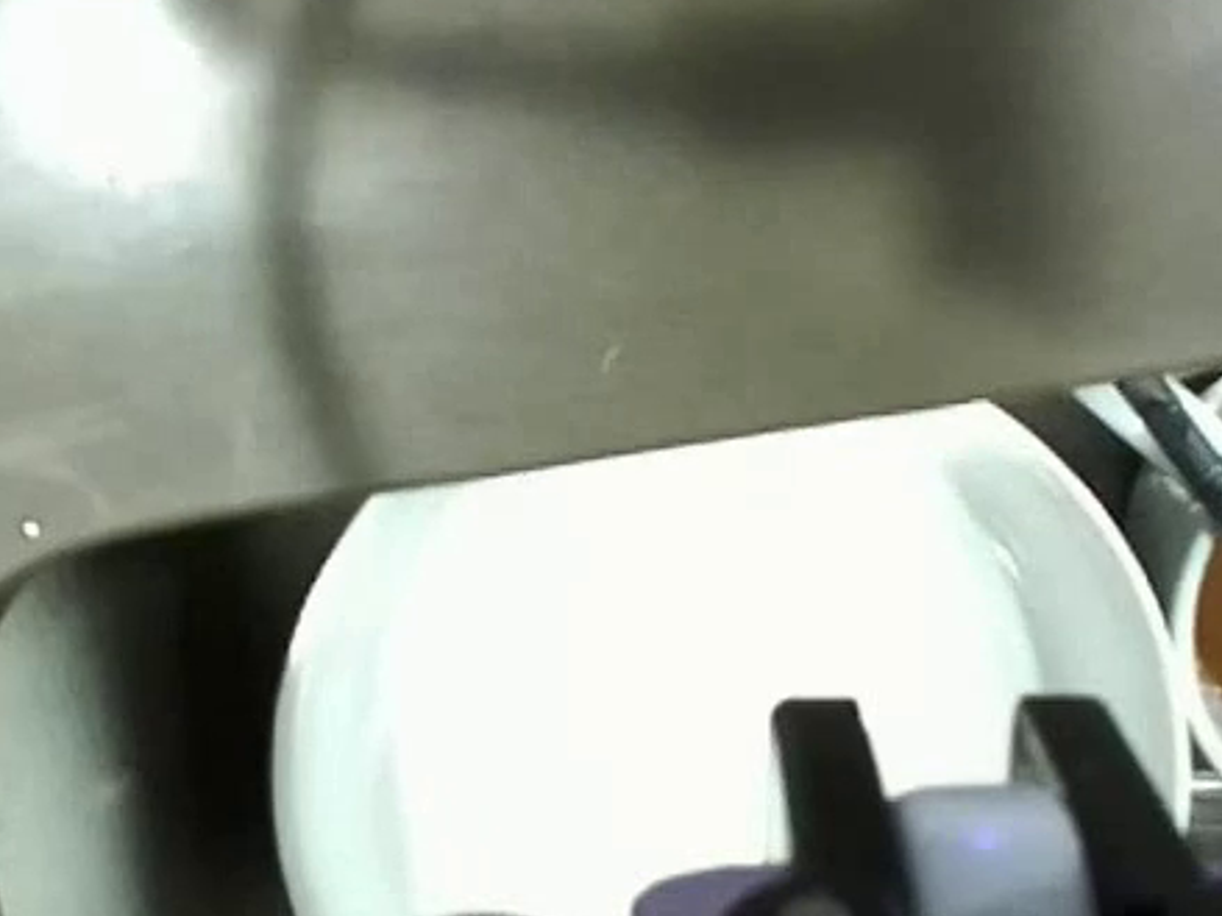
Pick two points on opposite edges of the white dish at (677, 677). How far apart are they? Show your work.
Physical span ≈ 15.7 cm
Opposite edges: (274, 762), (1159, 618)
Apparent span = √((1159 - 274)² + (762 - 618)²) = 897 px
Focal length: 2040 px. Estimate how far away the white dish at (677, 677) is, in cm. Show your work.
Depth = focal length × physical span / apparent span = 2040 × 15.7 / 897 = 35.7 cm
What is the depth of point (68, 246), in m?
0.227
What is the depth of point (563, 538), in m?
0.356
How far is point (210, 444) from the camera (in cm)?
23.3
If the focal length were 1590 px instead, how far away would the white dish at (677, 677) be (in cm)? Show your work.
Depth = focal length × physical span / apparent span = 1590 × 15.7 / 897 = 27.8 cm
